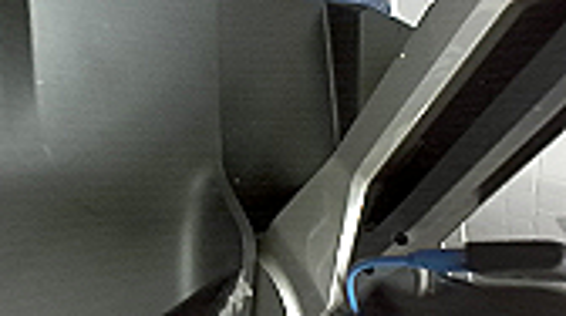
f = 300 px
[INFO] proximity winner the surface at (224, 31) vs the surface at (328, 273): the surface at (328, 273)
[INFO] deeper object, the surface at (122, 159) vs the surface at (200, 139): the surface at (200, 139)
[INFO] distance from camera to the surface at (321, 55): 39 centimetres
